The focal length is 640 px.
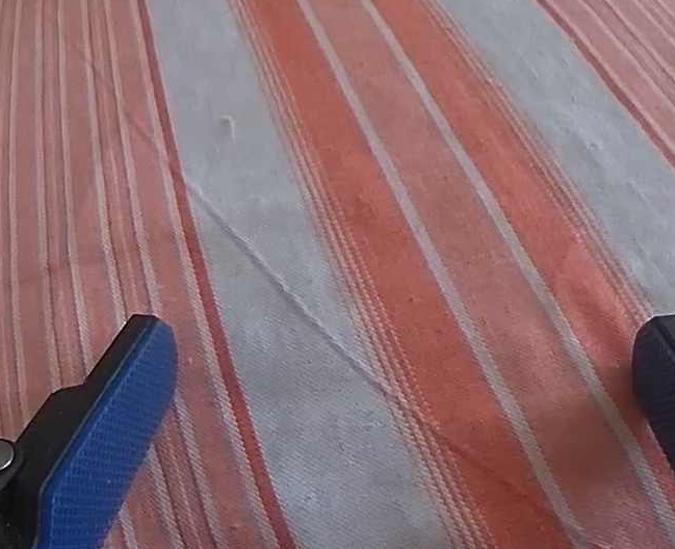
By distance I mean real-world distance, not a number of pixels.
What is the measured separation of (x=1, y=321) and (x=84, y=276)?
2.4 cm

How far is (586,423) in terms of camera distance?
11.2 cm

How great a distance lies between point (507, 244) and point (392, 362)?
0.035 metres

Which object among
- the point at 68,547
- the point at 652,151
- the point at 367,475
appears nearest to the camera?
the point at 68,547

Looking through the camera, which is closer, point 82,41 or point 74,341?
point 74,341

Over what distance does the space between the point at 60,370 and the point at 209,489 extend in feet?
0.134

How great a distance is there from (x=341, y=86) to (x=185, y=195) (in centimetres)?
4.8

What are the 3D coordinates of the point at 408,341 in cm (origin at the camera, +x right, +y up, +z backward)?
(1.3, -1.3, -12.4)

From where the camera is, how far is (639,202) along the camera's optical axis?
0.132 metres

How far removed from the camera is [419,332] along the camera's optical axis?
0.125 m

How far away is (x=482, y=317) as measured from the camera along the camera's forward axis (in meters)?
0.124

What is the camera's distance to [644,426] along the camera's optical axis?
109 millimetres

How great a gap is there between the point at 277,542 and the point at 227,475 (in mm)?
16

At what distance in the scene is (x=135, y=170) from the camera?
0.151 meters

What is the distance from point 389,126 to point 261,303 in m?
0.053

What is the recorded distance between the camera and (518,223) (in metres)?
0.133

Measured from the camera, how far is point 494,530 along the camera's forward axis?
105 mm

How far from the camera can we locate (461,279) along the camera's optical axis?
129 millimetres

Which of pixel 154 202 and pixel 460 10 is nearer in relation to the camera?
pixel 154 202

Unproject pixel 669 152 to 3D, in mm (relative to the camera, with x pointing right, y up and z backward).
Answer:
(80, 27, -137)

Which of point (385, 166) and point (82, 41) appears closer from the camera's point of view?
point (385, 166)

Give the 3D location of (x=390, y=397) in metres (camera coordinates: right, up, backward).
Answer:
(0.010, -0.023, -0.119)

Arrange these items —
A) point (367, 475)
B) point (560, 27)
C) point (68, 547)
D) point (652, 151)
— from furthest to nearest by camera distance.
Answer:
1. point (560, 27)
2. point (652, 151)
3. point (367, 475)
4. point (68, 547)
